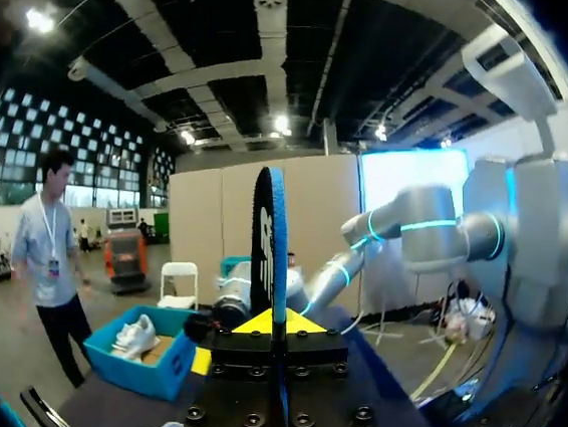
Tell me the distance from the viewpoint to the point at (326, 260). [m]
2.15 metres
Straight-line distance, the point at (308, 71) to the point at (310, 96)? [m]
1.07 metres
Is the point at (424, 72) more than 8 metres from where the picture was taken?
No
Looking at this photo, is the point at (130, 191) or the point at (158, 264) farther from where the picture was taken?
The point at (130, 191)
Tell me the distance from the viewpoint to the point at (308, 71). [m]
4.31 metres
